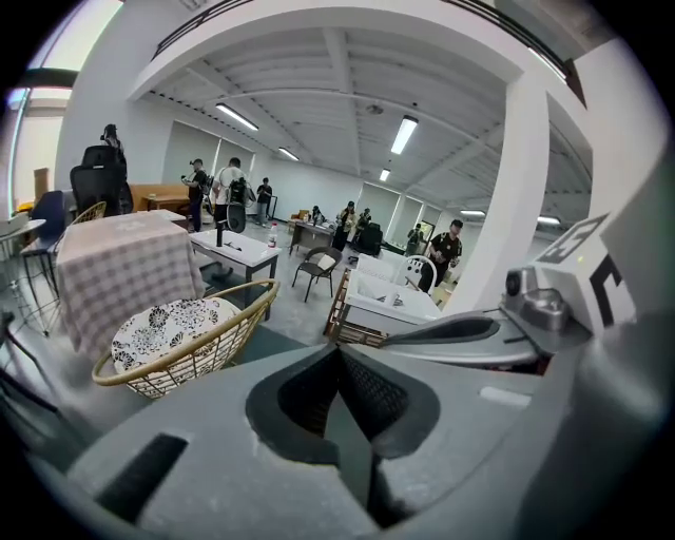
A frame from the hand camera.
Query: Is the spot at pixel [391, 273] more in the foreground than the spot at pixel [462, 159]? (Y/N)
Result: Y.
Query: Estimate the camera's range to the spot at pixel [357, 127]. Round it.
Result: 2.5 m.
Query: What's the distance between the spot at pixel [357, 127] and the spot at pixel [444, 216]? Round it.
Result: 4.0 m.
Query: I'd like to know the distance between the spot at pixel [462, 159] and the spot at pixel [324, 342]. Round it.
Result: 3.5 m.
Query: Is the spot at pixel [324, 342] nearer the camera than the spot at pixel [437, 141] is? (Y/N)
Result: Y.
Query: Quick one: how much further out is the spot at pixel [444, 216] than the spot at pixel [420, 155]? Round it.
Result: 1.8 m.
